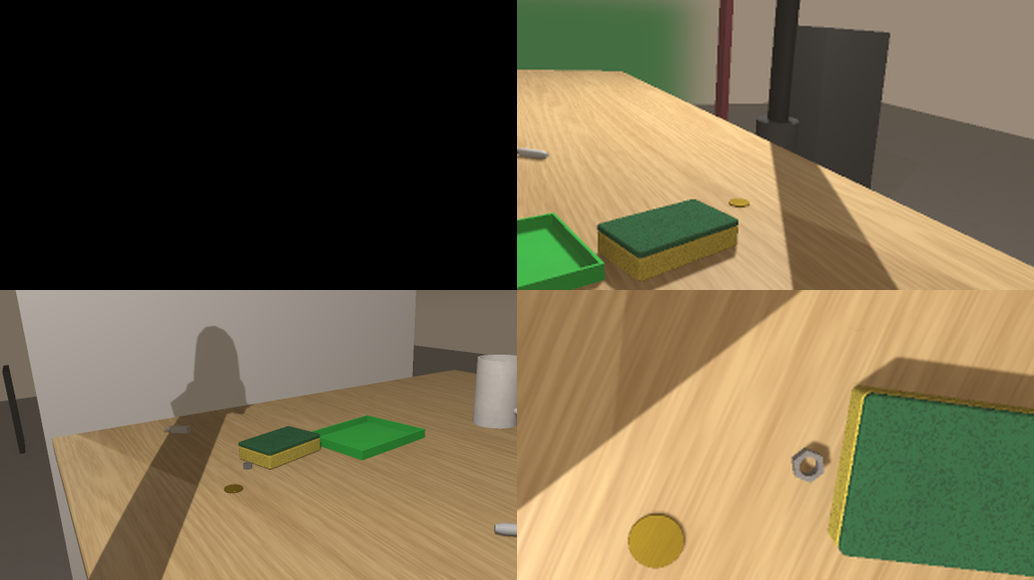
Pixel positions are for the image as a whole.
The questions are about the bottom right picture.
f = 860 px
The picture puts the nut located at 814,471 at a depth of 0.384 meters.
The Euclidean distance from the sponge located at 966,484 to the nut located at 814,471 measures 0.065 meters.
In camera coordinates, the spot at 1006,514 has a depth of 0.377 meters.
The Euclidean distance from the spot at 977,305 to the coin located at 655,541 measures 0.177 meters.
The picture puts the sponge located at 966,484 at a depth of 0.371 meters.
The distance from the camera to the coin located at 655,541 is 0.381 meters.
Looking through the camera, the spot at 717,326 is about 0.368 meters away.
